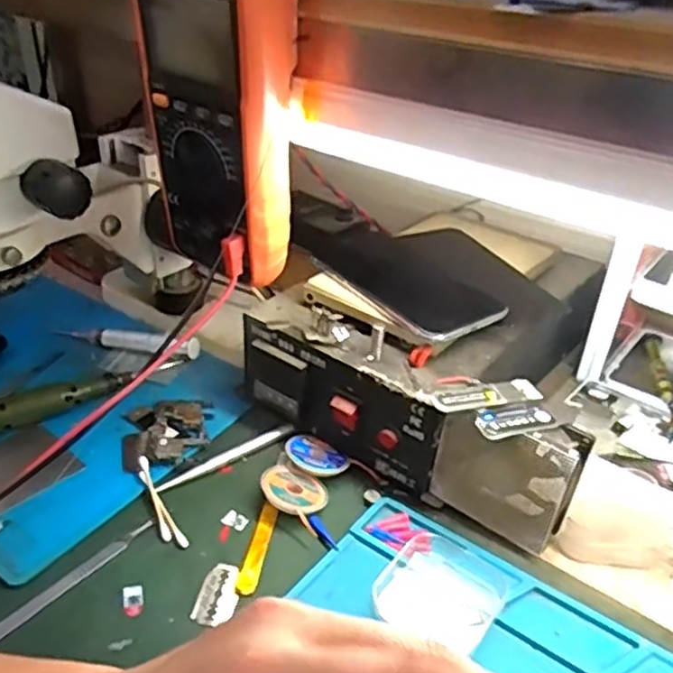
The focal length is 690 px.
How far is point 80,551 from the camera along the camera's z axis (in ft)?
1.358

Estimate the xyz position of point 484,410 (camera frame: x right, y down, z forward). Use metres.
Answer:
(0.086, 0.044, 0.410)

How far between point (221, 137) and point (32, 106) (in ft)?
0.388

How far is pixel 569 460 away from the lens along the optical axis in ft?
1.274

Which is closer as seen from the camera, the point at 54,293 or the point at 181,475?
the point at 181,475

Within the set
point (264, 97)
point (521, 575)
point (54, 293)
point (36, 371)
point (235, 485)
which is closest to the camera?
point (264, 97)

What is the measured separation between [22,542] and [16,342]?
0.219 meters

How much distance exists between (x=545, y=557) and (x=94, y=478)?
0.304 meters

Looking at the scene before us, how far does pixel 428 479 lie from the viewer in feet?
1.498

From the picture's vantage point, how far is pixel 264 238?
414 millimetres

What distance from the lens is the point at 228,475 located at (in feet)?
1.573

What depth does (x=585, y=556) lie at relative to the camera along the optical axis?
1.436 ft

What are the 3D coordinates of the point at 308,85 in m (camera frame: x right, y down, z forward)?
(-0.016, -0.137, 0.389)

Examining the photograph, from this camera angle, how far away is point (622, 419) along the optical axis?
0.555 m

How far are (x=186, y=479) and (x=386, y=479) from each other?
0.138 metres

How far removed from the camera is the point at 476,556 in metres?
0.423

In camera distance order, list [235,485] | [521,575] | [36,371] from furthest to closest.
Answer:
[36,371]
[235,485]
[521,575]

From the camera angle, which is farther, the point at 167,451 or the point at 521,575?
the point at 167,451

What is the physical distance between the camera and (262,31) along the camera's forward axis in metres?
0.345

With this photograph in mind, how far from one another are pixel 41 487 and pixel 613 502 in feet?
1.234

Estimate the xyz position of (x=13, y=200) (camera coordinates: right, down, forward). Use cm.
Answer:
(-20.3, -8.5, 42.6)

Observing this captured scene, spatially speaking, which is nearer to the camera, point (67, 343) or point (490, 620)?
point (490, 620)

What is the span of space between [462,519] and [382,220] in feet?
1.044
